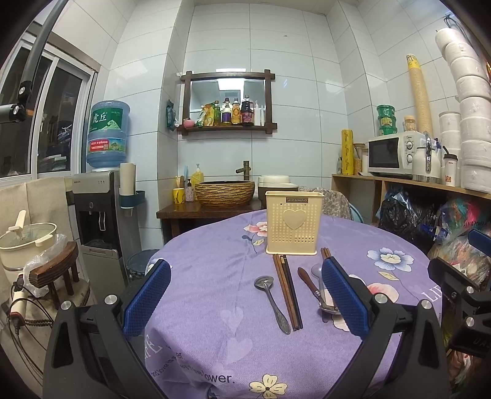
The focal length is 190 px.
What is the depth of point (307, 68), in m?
1.312
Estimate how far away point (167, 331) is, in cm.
20.3
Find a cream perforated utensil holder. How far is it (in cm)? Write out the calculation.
Pixel: (294, 214)
Endpoints: (267, 222), (319, 223)
Size in pixels = sqrt((319 - 267)^2 + (223 - 222)^2) = 52 px
Physical size ≈ 12.9 cm
Distance = focal length * physical size / size in pixels = 190 * 12.9 / 52 = 47.1 cm
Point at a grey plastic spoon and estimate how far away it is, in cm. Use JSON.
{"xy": [263, 283], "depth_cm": 33.4}
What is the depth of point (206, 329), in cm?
21.8
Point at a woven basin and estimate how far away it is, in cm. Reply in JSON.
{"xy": [217, 194], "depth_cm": 104.4}
